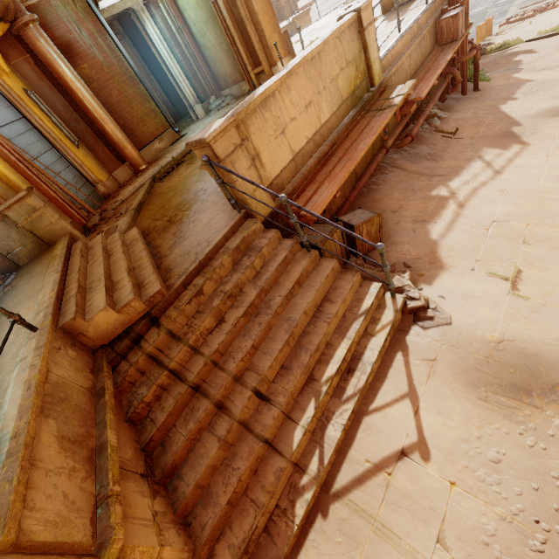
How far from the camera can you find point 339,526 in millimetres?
2646

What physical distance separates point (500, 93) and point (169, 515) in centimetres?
1334

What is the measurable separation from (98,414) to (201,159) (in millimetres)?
3430

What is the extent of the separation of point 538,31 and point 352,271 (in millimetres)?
17646

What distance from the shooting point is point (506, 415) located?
278 centimetres

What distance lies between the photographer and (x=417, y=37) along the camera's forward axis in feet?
25.0

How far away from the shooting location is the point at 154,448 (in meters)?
3.06

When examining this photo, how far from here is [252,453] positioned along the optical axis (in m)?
2.96

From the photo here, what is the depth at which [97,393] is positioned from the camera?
2990mm

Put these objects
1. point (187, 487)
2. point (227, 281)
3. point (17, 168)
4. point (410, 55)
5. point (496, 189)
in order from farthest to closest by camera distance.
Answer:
1. point (410, 55)
2. point (17, 168)
3. point (496, 189)
4. point (227, 281)
5. point (187, 487)

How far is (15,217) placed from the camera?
17.2ft

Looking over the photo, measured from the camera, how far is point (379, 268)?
174 inches

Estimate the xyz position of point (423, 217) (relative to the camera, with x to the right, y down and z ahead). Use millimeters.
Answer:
(2801, -1218, 5449)

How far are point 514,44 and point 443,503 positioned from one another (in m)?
19.1

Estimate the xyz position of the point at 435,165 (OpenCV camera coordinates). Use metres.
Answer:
(3.88, -2.84, 6.96)

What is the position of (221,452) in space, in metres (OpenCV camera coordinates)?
(-0.63, 1.86, 3.01)

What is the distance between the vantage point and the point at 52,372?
8.87 feet

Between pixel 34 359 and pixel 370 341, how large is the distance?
11.9 ft

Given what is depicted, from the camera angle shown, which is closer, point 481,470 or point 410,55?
point 481,470

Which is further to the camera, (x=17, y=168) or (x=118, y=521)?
(x=17, y=168)

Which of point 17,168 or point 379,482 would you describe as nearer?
point 379,482

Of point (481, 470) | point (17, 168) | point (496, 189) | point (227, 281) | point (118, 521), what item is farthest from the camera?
point (17, 168)

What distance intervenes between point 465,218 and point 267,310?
160 inches
